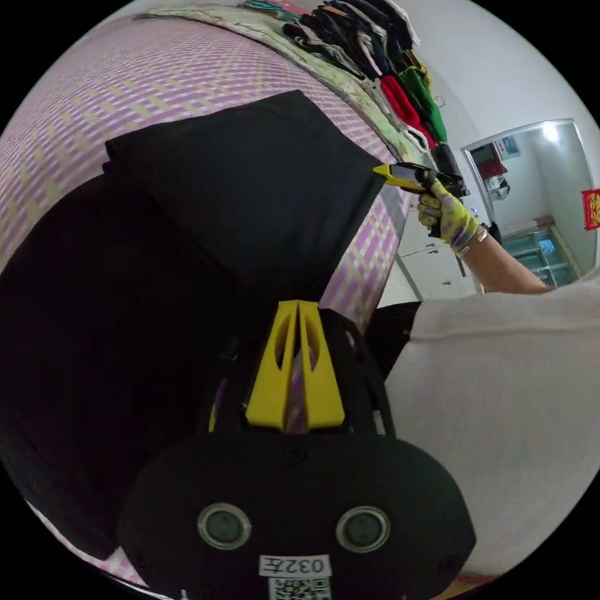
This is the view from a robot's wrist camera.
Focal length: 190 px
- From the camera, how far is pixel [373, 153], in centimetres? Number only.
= 45.2
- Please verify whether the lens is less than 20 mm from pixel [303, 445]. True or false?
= false
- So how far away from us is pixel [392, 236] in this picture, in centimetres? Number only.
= 39.8
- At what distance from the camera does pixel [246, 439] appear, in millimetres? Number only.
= 49
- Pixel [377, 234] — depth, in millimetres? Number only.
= 361
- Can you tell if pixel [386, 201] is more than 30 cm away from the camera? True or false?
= true
